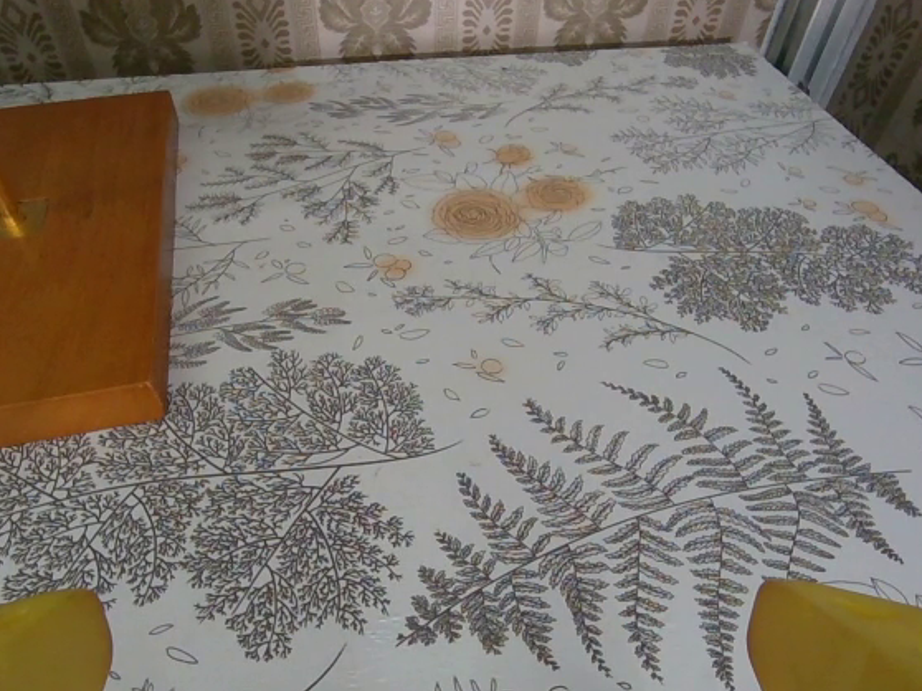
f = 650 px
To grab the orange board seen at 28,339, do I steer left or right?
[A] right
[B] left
[B] left
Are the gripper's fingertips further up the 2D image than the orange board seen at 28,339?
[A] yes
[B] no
[B] no
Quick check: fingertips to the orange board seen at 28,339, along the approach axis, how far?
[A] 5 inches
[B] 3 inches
[A] 5 inches
